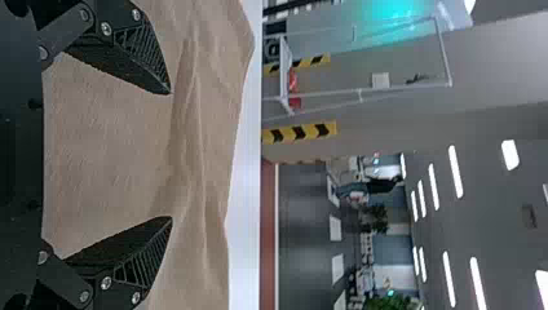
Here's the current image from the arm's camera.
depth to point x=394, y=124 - 208.0 centimeters
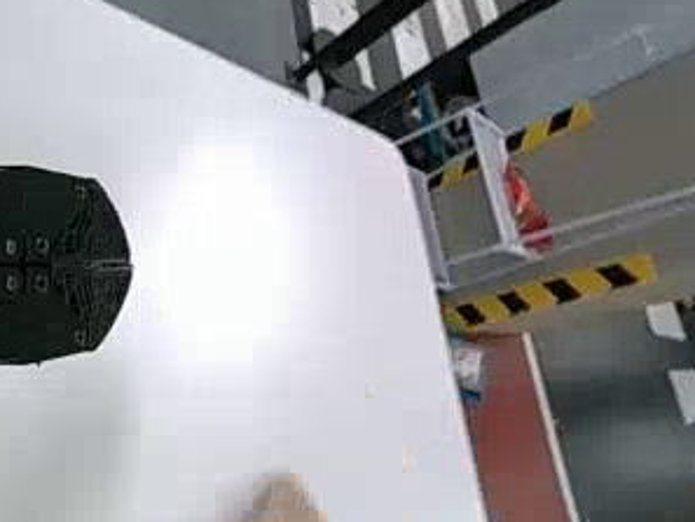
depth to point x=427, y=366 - 49.6 centimeters
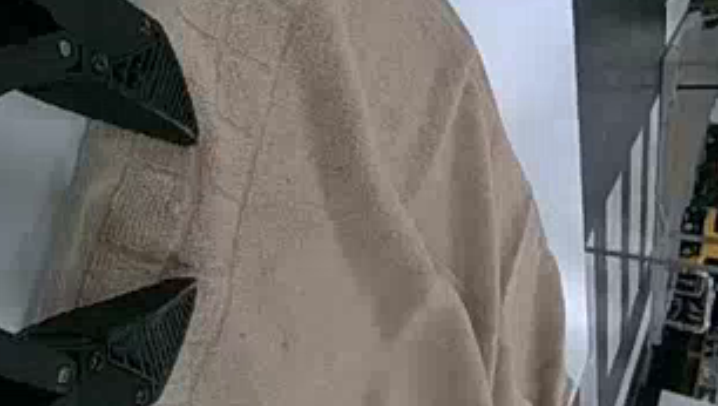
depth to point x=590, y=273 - 423.1 centimeters
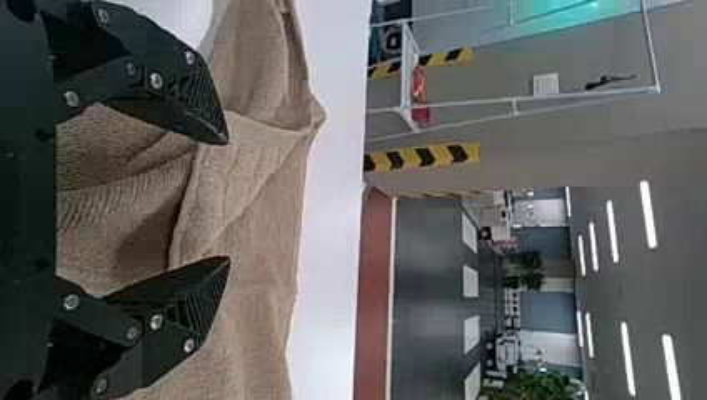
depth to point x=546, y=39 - 200.1 centimeters
